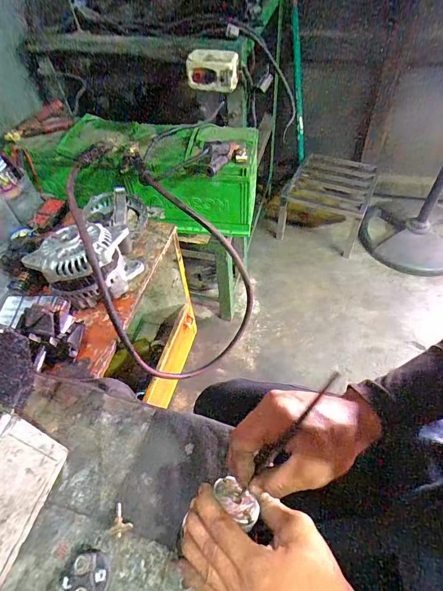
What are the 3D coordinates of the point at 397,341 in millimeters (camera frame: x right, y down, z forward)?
(582, 153, 1144)

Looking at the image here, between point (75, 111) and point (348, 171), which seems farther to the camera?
point (348, 171)

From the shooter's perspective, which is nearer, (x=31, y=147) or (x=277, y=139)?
(x=31, y=147)

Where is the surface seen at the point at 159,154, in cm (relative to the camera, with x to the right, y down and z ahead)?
(-13.5, -30.8, 75.8)

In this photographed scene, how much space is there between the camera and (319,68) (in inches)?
37.84

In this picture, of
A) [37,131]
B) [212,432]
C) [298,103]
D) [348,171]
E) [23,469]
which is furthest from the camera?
[348,171]

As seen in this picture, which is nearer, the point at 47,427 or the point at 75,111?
the point at 47,427

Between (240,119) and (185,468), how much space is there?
764mm

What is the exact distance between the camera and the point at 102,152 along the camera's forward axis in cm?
77.7

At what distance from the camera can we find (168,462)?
0.443 m

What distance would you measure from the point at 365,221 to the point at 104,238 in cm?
125.2

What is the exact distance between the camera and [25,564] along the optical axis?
389mm

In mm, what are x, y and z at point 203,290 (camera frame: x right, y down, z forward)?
(-70, -19, 1359)

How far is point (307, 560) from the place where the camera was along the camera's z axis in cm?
29.4

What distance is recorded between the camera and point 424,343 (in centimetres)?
114.5

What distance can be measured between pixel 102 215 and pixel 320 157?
972mm

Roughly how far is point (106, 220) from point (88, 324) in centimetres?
26.6

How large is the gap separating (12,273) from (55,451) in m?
0.420

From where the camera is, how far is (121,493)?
42.8 centimetres

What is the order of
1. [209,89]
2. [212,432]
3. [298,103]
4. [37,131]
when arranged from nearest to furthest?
1. [212,432]
2. [209,89]
3. [37,131]
4. [298,103]

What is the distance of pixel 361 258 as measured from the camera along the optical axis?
1.379 m

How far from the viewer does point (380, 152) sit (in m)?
1.366

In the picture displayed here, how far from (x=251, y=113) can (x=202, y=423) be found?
2.446 feet
